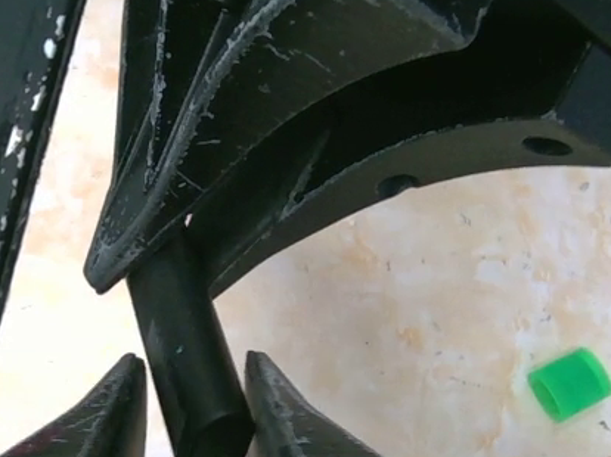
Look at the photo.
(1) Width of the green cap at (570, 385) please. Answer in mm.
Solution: About 35 mm
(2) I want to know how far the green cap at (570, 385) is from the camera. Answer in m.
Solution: About 0.305 m
